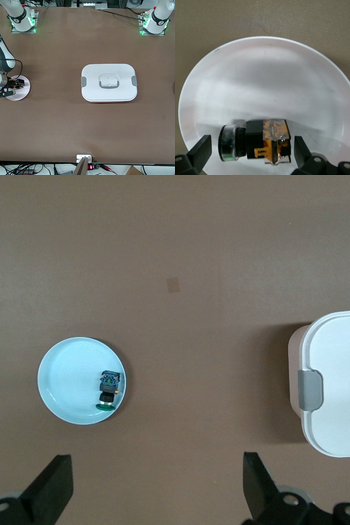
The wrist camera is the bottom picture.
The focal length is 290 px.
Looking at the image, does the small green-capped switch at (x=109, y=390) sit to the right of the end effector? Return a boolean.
false

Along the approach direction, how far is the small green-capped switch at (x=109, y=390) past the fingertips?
417 millimeters

